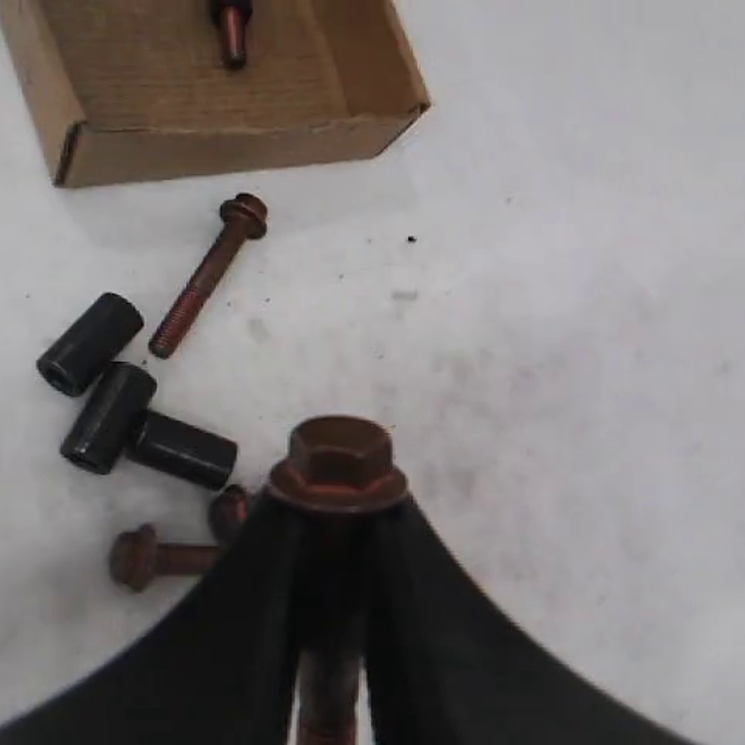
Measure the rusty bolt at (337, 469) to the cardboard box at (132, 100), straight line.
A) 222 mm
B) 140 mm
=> A
